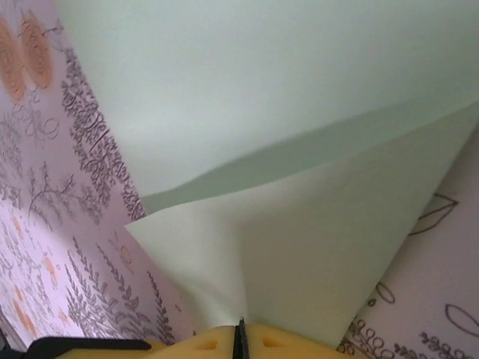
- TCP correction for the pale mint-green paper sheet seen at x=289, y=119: right 9 millimeters, up 57 millimeters
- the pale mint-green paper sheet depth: 70 millimeters
